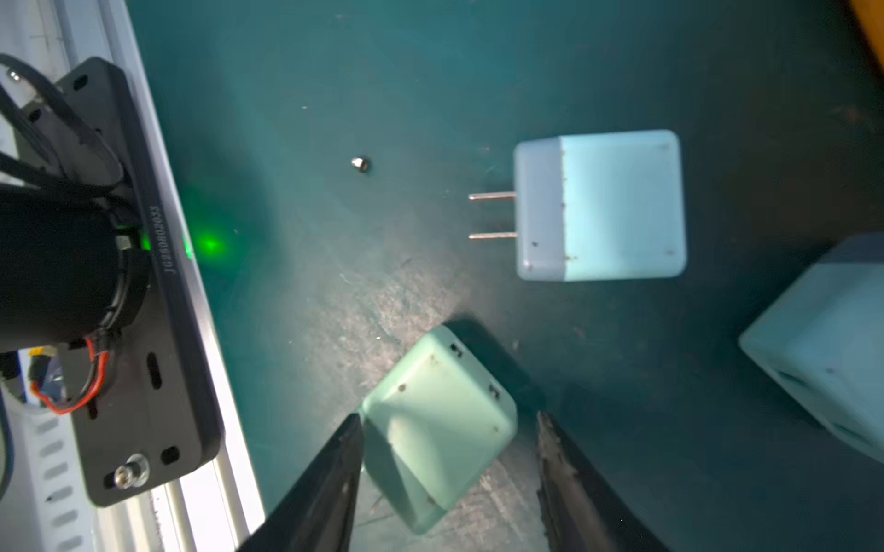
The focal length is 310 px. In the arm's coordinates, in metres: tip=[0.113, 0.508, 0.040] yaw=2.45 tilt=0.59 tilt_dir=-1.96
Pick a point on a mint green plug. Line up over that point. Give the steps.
Mint green plug: pixel (438, 426)
Going straight down, the gripper lands at: (457, 442)
Gap right in the image: about -0.005 m
Gap up in the image: about 0.005 m
Image right, in the arm's axes = (cos(yaw), sin(yaw)) = (cos(2.45), sin(2.45)) = (-0.770, 0.638)
Image up, in the arm's axes = (-sin(yaw), cos(yaw)) = (-0.638, -0.770)
Move = gap right * image right + gap up * image up = -0.005 * (-0.770, 0.638) + 0.005 * (-0.638, -0.770) = (0.001, -0.007) m
New position = tip + move = (0.113, 0.508) + (0.001, -0.007) = (0.114, 0.501) m
Distance to move = sqrt(0.001^2 + (-0.007)^2) = 0.007 m
Lined up before moving (within 0.02 m)? 0.007 < 0.02, so yes
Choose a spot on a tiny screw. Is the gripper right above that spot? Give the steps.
Tiny screw: pixel (360, 163)
Going straight down, the gripper lands at: (457, 442)
Gap right in the image: about -0.047 m
Gap up in the image: about 0.094 m
Image right, in the arm's axes = (cos(yaw), sin(yaw)) = (cos(2.45), sin(2.45)) = (-0.770, 0.638)
Image up, in the arm's axes = (-sin(yaw), cos(yaw)) = (-0.638, -0.770)
Move = gap right * image right + gap up * image up = -0.047 * (-0.770, 0.638) + 0.094 * (-0.638, -0.770) = (-0.024, -0.102) m
New position = tip + move = (0.113, 0.508) + (-0.024, -0.102) = (0.089, 0.406) m
Distance to move = sqrt((-0.024)^2 + (-0.102)^2) = 0.105 m
Lined up (within 0.02 m)? 0.105 >= 0.02, so no
